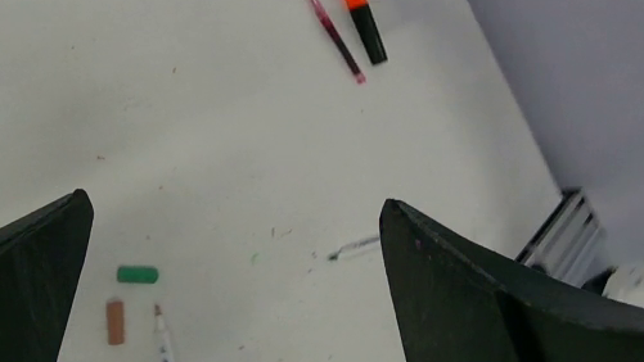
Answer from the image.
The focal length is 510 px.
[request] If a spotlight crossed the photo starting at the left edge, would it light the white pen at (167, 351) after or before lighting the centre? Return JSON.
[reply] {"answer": "before"}
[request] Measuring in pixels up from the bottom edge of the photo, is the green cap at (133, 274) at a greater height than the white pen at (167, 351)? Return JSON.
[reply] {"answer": "yes"}
